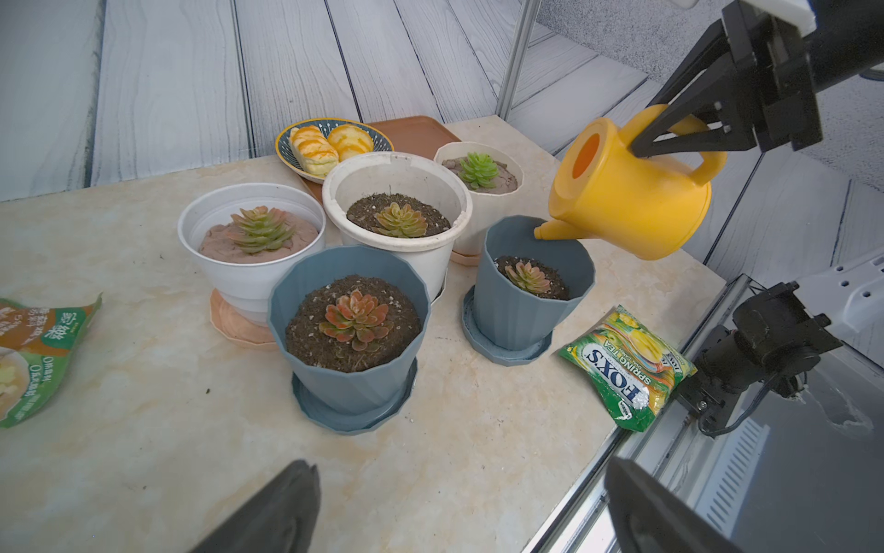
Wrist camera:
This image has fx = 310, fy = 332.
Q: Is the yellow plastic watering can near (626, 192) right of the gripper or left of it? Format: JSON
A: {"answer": "right"}
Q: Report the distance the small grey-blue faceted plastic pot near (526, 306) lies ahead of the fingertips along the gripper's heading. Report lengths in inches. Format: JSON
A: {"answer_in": 8.7}
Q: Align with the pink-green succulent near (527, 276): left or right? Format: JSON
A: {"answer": "right"}
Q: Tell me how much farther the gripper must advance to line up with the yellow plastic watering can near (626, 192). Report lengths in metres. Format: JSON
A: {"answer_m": 0.221}
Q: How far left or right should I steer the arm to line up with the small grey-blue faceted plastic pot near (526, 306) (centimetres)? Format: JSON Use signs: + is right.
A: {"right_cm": 7.7}
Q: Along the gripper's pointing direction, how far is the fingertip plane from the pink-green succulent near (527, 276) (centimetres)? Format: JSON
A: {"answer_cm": 28.5}
